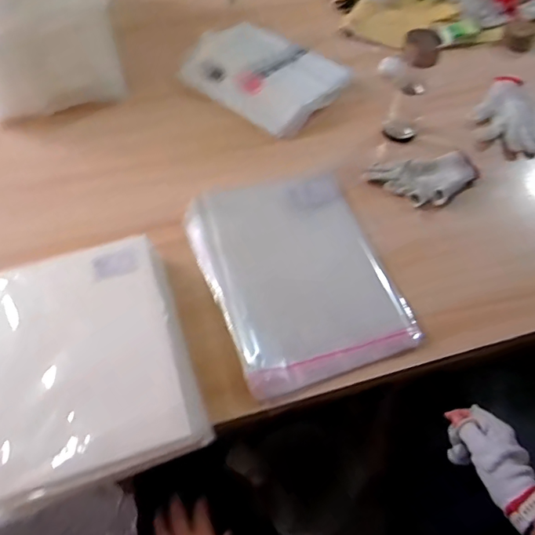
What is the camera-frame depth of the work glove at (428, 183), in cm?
81.0
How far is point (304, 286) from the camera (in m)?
0.714
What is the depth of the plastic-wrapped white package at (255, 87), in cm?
97.2
